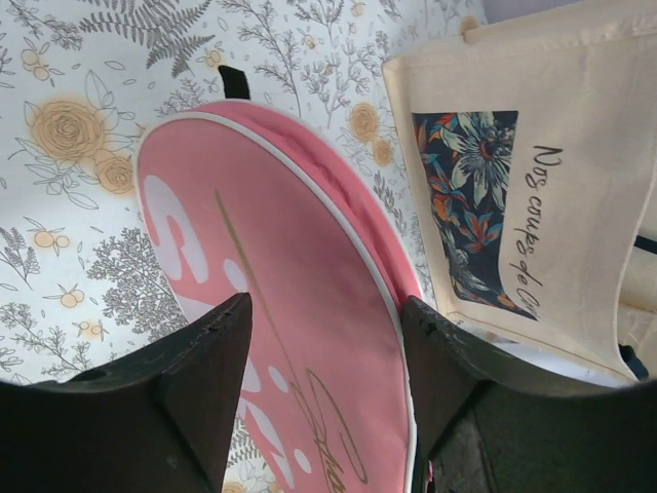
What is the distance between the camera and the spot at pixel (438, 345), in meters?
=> That's 0.097 metres.
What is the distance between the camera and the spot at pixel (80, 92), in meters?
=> That's 0.276 metres.
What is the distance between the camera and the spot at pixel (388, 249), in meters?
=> That's 0.139 metres.
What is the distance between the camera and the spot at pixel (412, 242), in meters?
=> That's 0.489 metres.
